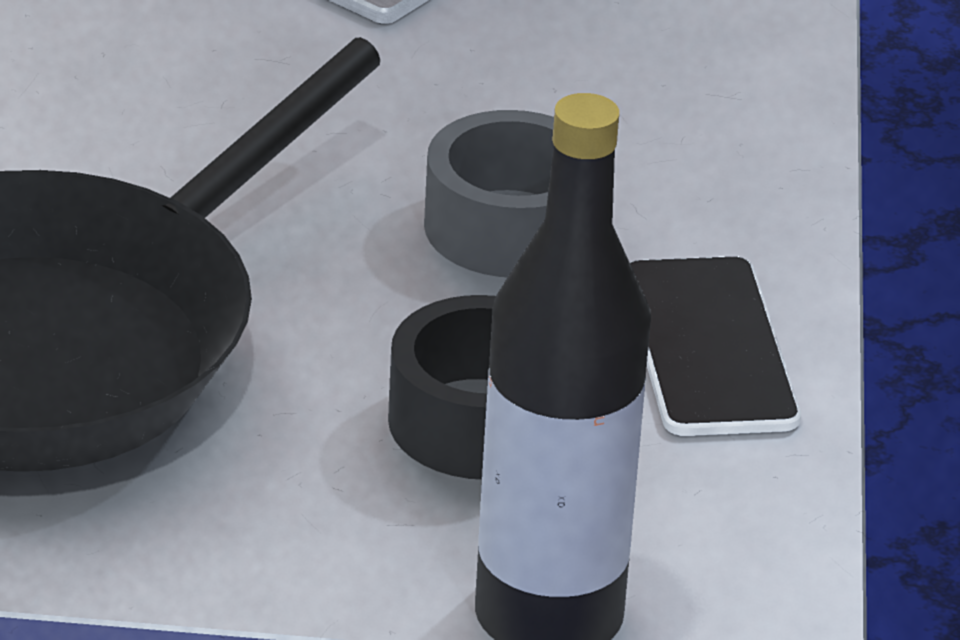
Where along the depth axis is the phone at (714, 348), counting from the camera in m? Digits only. 2.17
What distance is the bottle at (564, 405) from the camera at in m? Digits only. 1.88
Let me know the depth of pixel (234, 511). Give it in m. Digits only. 2.05
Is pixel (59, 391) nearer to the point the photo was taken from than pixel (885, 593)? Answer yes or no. yes
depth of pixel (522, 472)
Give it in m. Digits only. 1.91
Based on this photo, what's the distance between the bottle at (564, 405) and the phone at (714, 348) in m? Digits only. 0.31
